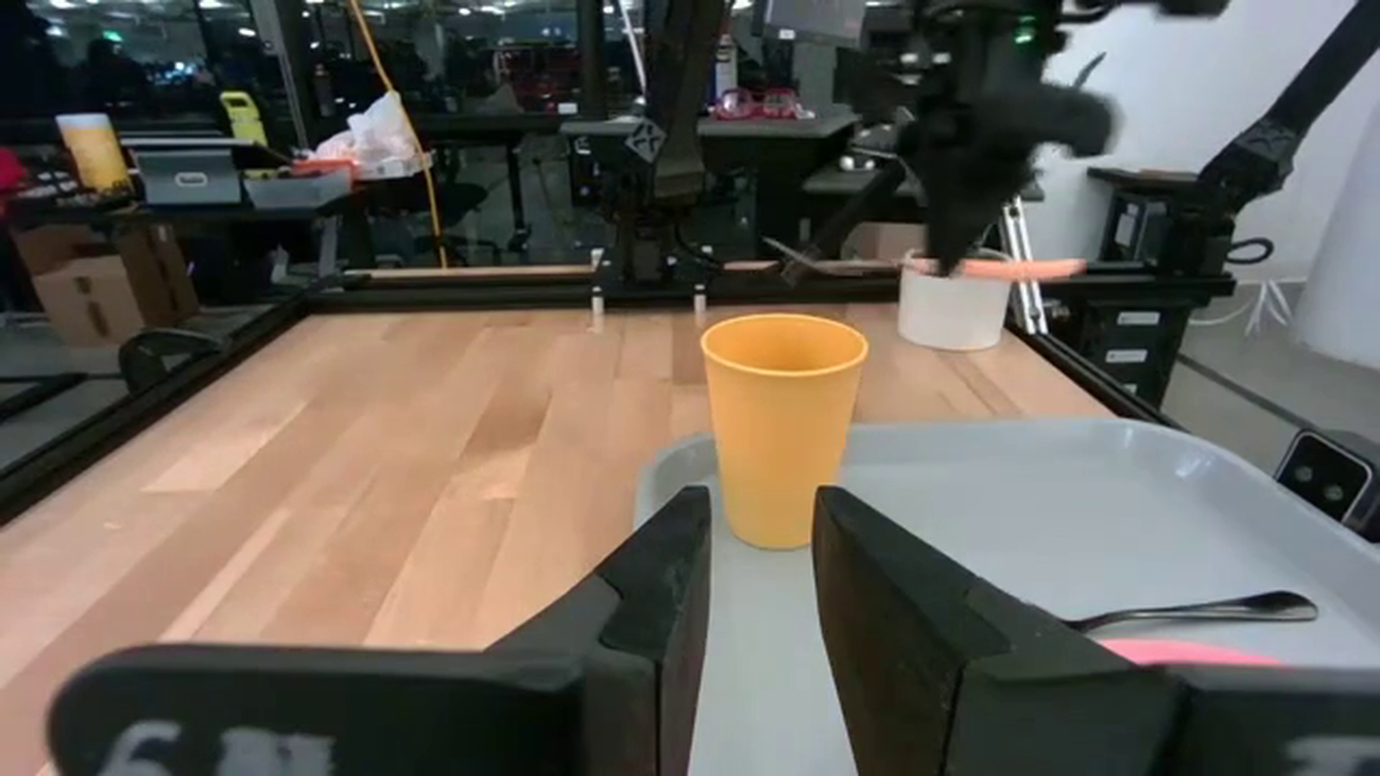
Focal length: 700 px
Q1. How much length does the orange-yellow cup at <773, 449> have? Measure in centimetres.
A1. 12.8 centimetres

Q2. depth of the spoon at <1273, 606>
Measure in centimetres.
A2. 33.9 centimetres

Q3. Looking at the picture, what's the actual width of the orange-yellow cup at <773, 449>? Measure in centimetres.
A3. 6.8 centimetres

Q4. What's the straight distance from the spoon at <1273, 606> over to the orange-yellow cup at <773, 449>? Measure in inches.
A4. 10.1 inches

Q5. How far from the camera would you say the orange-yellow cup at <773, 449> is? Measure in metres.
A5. 0.350 metres

